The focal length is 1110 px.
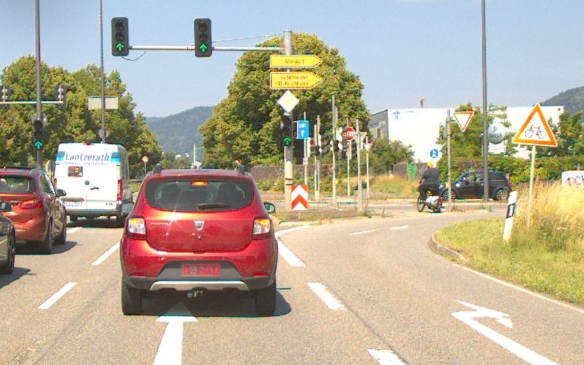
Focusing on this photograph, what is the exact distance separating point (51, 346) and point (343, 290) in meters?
5.63

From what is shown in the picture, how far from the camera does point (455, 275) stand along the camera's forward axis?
17.1 meters

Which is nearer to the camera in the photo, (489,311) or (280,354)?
(280,354)

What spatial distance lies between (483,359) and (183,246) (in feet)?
12.0

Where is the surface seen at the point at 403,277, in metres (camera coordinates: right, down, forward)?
(1.65, 1.34, 16.59)

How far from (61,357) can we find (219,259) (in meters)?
2.74

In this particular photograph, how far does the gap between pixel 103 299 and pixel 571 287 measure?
6.04 m

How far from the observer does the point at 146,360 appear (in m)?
9.17

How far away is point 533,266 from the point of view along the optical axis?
696 inches

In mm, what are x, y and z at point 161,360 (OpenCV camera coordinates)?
(-1074, 1397, 9127)

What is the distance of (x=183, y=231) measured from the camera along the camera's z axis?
38.4ft

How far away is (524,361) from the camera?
924cm

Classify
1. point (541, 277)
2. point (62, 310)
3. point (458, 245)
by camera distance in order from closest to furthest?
point (62, 310) < point (541, 277) < point (458, 245)

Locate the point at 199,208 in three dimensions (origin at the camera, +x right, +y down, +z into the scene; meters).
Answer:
(-0.98, 0.26, 11.72)

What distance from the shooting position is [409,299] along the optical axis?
1387 cm

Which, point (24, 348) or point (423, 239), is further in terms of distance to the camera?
point (423, 239)

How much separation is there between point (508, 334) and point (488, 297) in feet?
11.0

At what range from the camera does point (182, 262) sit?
459 inches

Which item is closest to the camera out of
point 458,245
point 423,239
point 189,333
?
point 189,333

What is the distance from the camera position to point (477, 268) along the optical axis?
18.4 meters

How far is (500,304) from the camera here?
13.3 metres

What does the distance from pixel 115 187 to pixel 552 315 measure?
19964 millimetres

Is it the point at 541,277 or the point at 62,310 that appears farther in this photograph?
the point at 541,277
